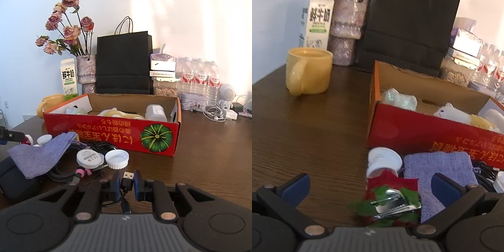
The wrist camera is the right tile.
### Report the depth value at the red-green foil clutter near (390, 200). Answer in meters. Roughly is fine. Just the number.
0.15

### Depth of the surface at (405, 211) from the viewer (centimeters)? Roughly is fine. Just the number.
15

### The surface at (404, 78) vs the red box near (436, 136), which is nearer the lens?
red box near (436, 136)

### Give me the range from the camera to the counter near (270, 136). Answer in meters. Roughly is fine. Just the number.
0.23

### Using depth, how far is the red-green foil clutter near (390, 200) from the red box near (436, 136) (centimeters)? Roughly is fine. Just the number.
13

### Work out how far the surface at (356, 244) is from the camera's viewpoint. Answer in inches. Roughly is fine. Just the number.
2

